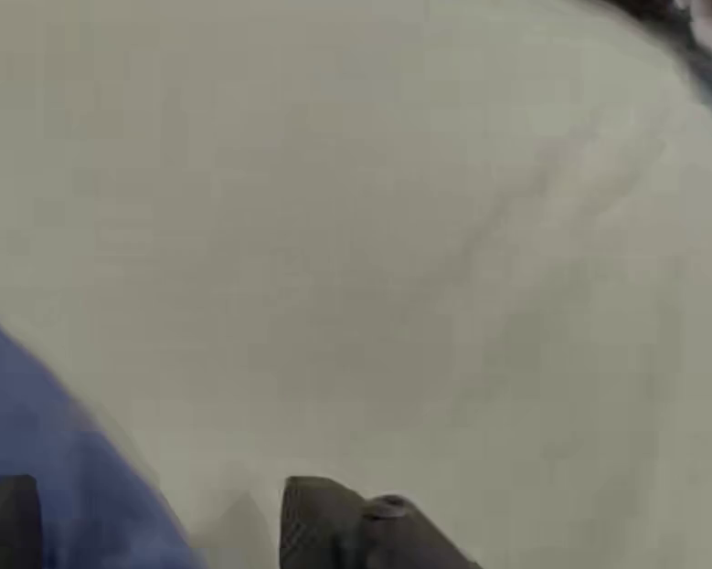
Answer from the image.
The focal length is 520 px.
the point at x=497, y=249 depth estimate: 0.22 meters
the point at x=483, y=363 range from camera: 0.18 meters
3D distance between the point at x=483, y=363 and the point at x=589, y=429: 0.05 meters
d(the point at x=367, y=412, the point at x=526, y=215): 0.14 meters
the point at x=526, y=215 distance to camera: 0.24 meters
depth of the point at x=321, y=63: 0.27 meters
farther of the point at x=331, y=279 and the point at x=367, y=412: the point at x=331, y=279
